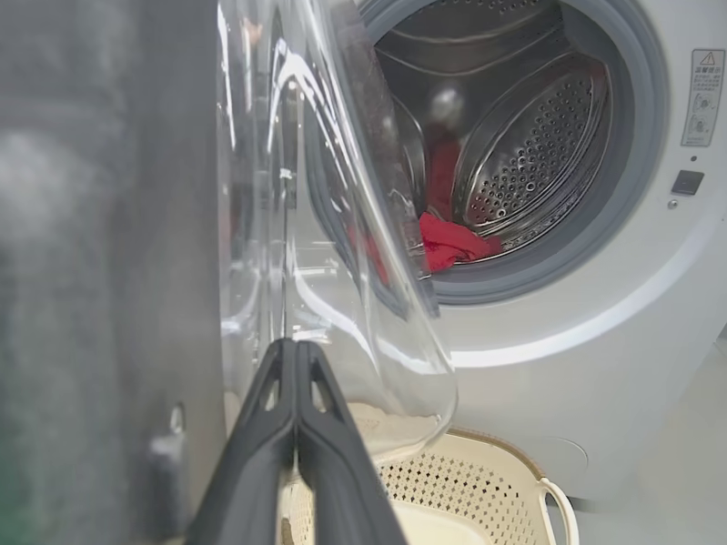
Input: In this photo, does point (686, 36) lie less than 0.2m from the point the shot was taken from? (yes/no)
Output: no
Input: Assess if point (685, 498) is at a larger distance from the camera than point (626, 38). (yes/no)
Output: yes
Input: Kindly provide the distance between point (677, 21) and point (456, 112).
Output: 0.373m
Input: How much more distant than point (608, 193) is point (456, 112)?
Output: 0.283m
